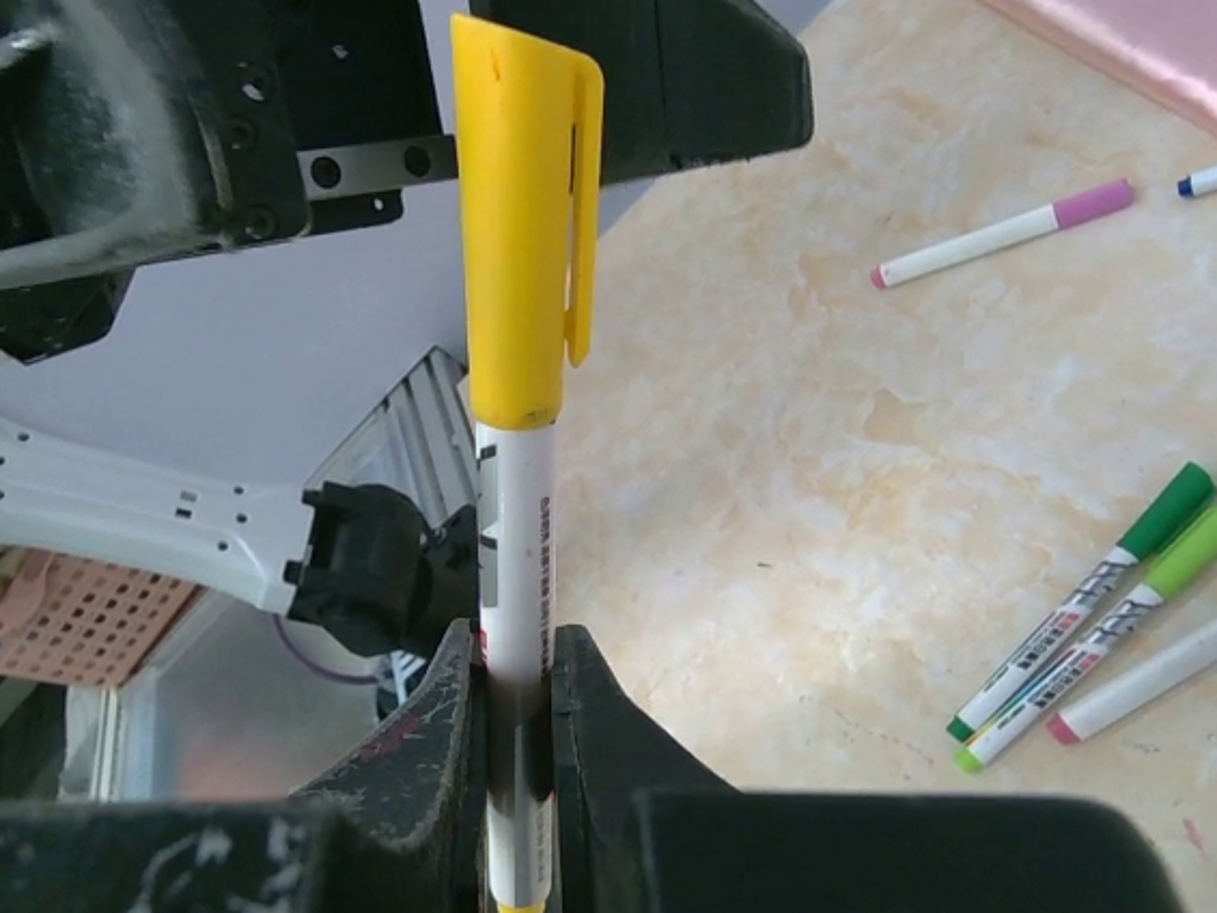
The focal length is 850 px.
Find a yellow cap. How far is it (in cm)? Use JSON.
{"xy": [528, 95], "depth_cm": 8.0}
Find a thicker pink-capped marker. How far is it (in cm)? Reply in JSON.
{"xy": [1084, 207], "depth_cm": 40.0}
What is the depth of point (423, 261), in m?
0.727
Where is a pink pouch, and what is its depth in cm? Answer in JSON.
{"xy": [1170, 46], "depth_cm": 39.8}
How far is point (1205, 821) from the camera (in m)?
0.288
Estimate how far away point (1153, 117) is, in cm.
40.2
